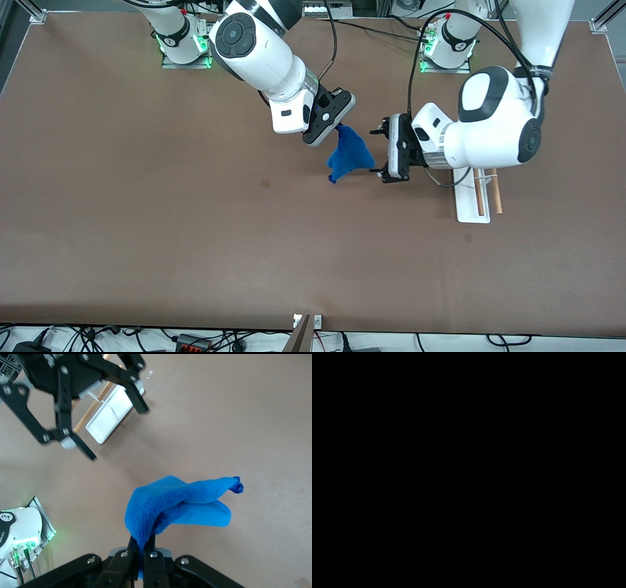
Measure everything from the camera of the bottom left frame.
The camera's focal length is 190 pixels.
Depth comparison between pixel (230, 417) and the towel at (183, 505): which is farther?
Pixel (230, 417)
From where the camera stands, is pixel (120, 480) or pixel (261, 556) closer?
Pixel (261, 556)
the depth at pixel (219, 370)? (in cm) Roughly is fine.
Around 53 cm
